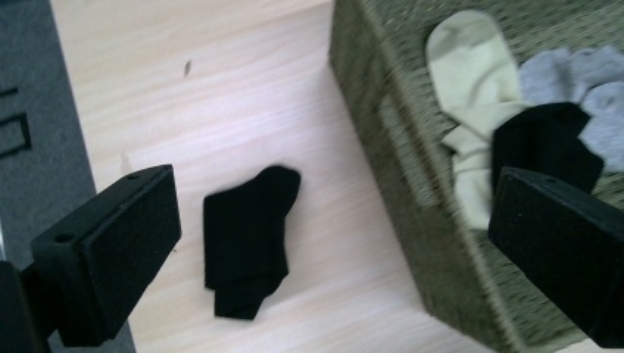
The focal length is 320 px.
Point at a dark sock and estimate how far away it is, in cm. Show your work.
Pixel: (246, 211)
Opposite edges: (235, 316), (253, 178)
Size in pixels = √((253 - 235)² + (316 - 178)²) = 139 px
Real size ≈ 11.7 cm
Distance from the camera = focal length × real size / size in pixels = 320 × 11.7 / 139 = 26.9 cm
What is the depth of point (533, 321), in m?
0.270
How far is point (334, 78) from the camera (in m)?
0.315
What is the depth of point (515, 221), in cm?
8.5
